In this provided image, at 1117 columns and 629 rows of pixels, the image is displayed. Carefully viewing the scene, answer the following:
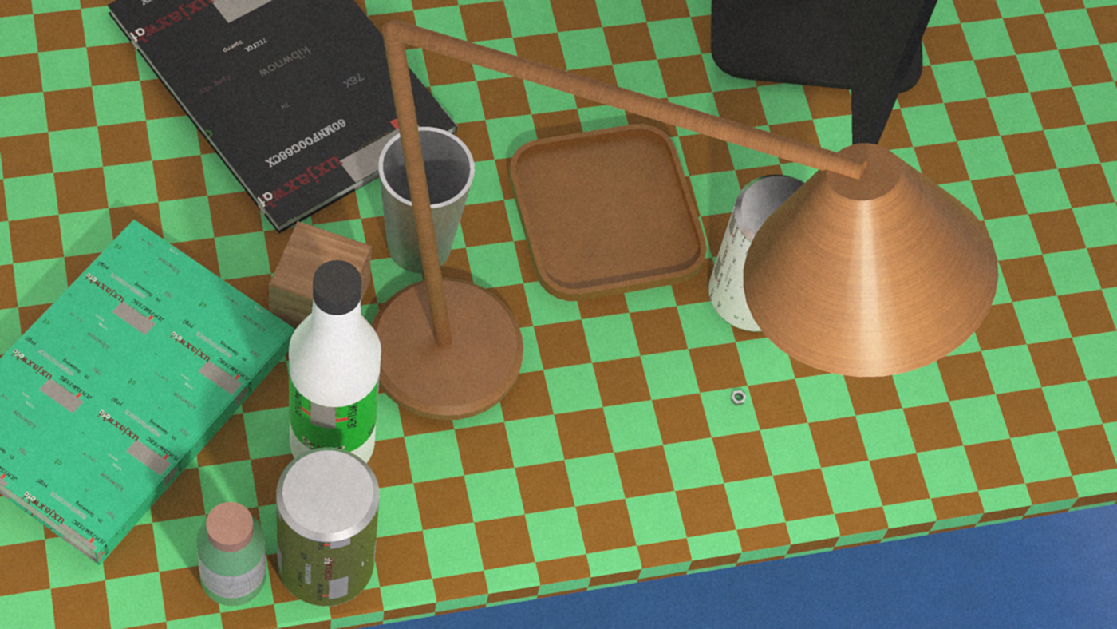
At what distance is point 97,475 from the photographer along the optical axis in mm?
1535

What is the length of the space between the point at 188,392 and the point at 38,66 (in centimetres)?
31.4

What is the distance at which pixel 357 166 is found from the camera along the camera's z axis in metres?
1.686

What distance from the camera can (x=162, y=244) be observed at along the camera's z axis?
1.625 meters

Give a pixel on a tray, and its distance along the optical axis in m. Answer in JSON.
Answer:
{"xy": [606, 212], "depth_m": 1.699}

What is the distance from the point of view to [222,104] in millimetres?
1700

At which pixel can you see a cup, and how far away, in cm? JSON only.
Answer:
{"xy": [443, 186], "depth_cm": 163.8}

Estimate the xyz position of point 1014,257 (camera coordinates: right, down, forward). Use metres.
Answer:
(0.350, -0.044, 1.721)

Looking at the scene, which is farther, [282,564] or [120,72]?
[120,72]

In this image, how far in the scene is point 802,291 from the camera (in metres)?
1.234

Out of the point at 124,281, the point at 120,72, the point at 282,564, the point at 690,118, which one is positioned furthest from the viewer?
the point at 120,72

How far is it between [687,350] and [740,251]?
0.106 meters

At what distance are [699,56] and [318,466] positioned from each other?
0.524 meters

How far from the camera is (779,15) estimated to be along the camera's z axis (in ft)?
5.890

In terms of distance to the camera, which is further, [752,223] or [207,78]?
[207,78]

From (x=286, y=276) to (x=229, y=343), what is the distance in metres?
0.063

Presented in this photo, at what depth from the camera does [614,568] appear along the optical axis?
1565 mm

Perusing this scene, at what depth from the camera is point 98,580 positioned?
1.522 metres

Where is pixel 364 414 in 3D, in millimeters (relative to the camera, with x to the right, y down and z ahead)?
(-130, 67, 1504)
